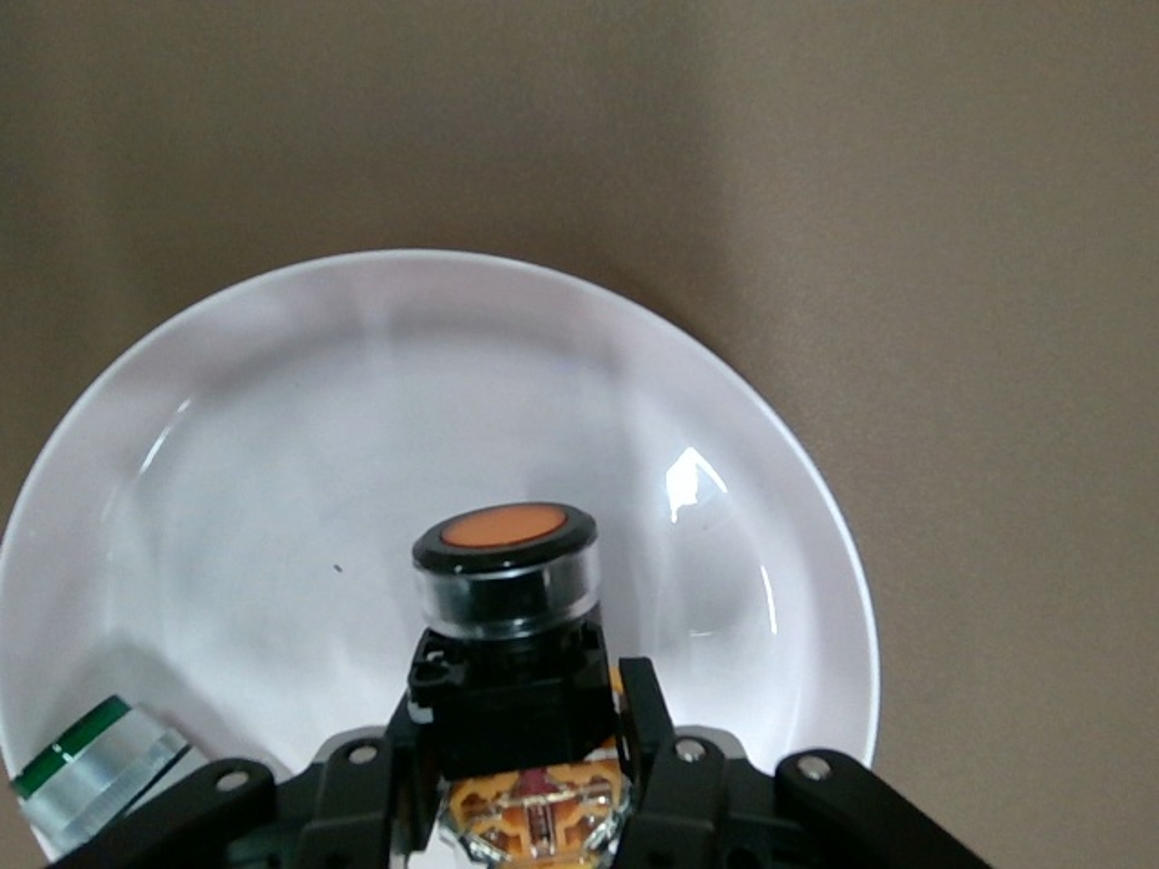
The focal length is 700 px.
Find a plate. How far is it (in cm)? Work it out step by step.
Pixel: (220, 516)
Edge pixels: (12, 516), (834, 507)
Size in pixels = √((834 - 12)² + (516 - 507)²) = 822 px
Actual size ≈ 16.4 cm
Depth = focal length × actual size / size in pixels = 700 × 16.4 / 822 = 14.0 cm
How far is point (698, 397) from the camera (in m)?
0.14
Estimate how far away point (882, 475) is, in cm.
15.4
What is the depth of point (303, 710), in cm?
16.0
